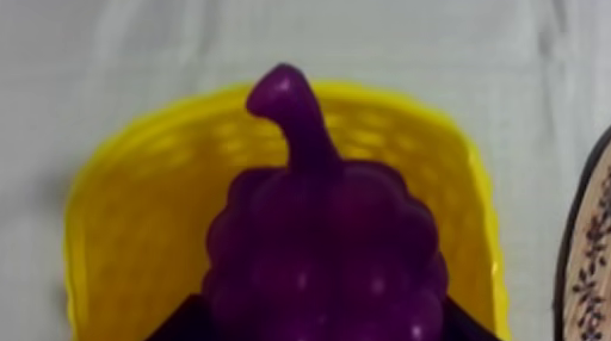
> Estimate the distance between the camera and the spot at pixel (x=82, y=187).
197 mm
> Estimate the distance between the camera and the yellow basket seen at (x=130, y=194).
226 mm
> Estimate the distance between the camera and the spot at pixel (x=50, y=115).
325 mm
